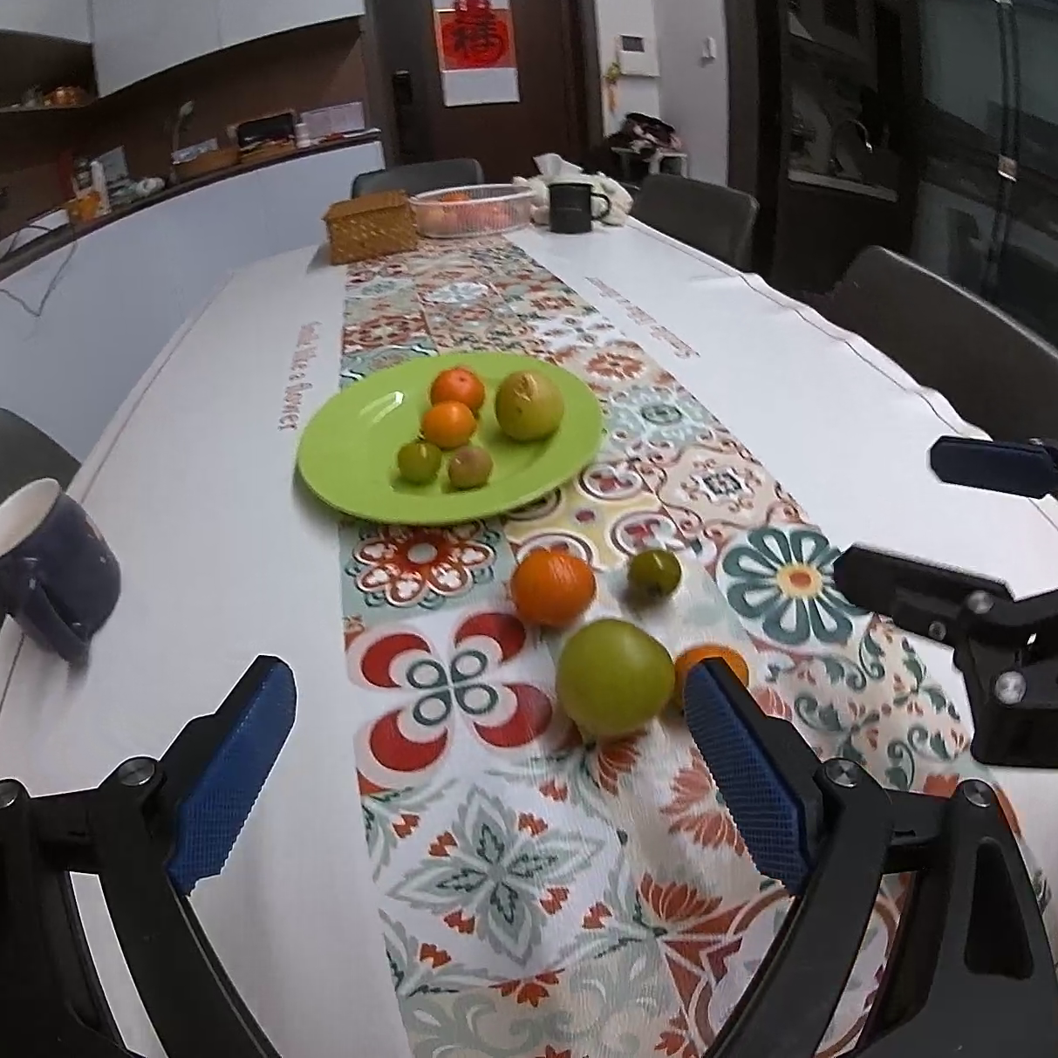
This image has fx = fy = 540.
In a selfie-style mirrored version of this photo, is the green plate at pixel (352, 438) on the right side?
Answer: Yes
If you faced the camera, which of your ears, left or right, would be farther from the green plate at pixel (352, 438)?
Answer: Left
